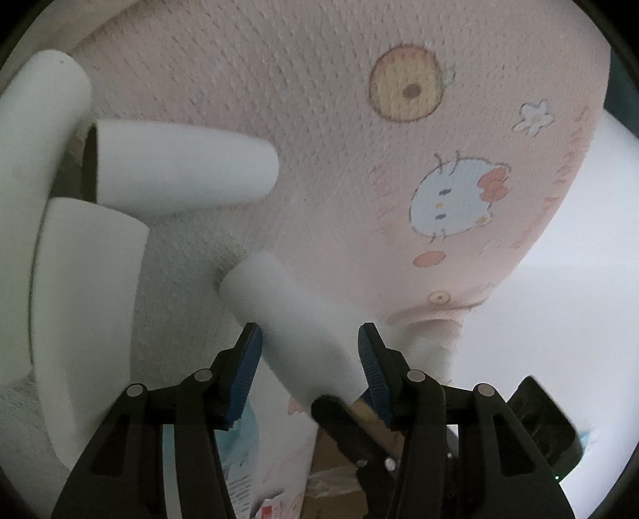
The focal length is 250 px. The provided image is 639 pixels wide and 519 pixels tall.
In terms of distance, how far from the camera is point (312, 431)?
0.291 m

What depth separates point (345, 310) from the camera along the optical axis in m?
0.381

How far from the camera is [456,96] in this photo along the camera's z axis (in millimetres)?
133

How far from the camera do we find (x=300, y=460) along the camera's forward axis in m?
0.255

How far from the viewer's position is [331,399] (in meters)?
0.110

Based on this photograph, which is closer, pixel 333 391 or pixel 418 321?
pixel 333 391

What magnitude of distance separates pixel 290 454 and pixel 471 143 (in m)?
0.388

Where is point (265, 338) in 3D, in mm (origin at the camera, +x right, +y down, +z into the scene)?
(-27, 37, 122)

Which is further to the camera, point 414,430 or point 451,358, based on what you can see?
point 451,358

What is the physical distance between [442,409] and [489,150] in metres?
0.230

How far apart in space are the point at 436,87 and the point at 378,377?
0.621 feet

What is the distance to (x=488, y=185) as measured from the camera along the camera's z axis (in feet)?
0.689

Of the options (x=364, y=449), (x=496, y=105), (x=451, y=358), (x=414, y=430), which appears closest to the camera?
(x=414, y=430)

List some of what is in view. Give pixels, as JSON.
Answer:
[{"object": "white cardboard tube", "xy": [296, 331]}, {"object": "pink cartoon-print cloth", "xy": [340, 140]}]

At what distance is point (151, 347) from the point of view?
0.108 m

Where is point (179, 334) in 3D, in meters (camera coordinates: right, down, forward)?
(-0.082, 0.040, 0.126)

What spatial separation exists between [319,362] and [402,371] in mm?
45

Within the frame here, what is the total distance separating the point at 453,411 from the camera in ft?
0.209
